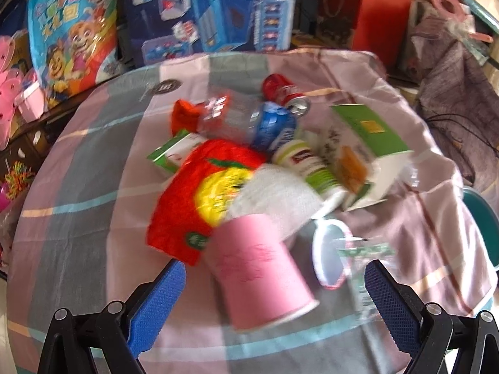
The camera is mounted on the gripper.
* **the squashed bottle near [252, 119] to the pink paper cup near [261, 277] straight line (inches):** 7.1
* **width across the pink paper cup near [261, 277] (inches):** 2.4
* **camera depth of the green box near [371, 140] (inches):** 8.1
